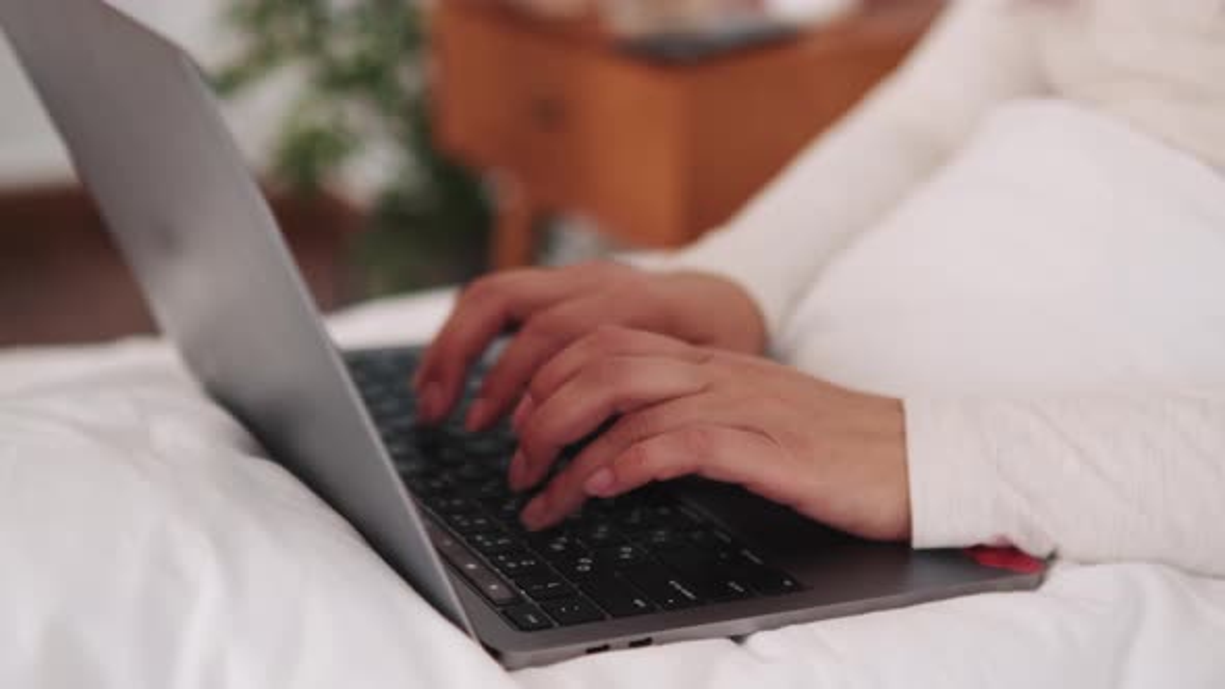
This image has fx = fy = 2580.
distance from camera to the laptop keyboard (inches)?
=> approximately 36.5 in
